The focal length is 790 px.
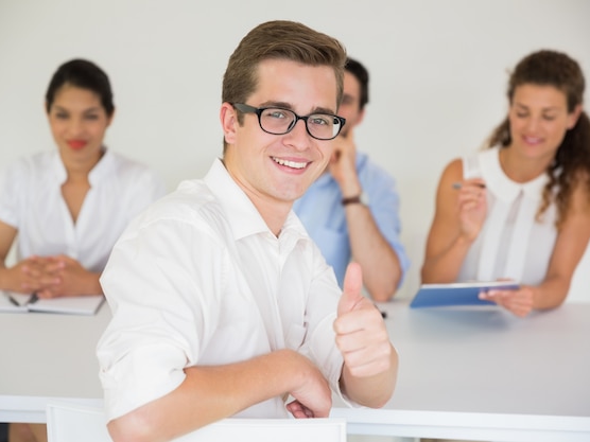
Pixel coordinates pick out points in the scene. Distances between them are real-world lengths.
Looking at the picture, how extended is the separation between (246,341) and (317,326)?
9.4 inches

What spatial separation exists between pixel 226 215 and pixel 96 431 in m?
0.42

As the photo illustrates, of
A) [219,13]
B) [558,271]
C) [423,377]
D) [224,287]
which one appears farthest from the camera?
[219,13]

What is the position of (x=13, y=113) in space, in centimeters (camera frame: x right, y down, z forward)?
(-136, -52, 380)

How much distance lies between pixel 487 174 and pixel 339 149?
529mm

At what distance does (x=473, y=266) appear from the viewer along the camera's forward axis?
2.76 m

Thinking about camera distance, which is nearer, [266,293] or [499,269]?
[266,293]

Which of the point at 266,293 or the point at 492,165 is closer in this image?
the point at 266,293

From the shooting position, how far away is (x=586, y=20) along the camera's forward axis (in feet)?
12.3

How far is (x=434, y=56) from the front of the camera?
3.72m

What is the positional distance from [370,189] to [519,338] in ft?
3.36

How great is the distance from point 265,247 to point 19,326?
927 mm

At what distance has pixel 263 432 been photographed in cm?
107

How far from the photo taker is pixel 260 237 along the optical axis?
4.63 feet

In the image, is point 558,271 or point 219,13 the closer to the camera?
point 558,271

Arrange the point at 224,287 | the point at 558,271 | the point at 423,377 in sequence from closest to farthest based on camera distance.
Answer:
the point at 224,287 < the point at 423,377 < the point at 558,271

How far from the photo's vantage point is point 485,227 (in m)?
2.77

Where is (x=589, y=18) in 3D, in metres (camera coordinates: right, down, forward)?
(1.41, -0.97, 3.75)

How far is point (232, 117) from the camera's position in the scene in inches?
56.0

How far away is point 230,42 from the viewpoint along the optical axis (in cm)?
368

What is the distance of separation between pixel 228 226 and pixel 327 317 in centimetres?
30

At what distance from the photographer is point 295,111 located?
1.35 meters

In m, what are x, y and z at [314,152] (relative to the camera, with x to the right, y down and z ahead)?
(0.03, -0.12, 1.40)
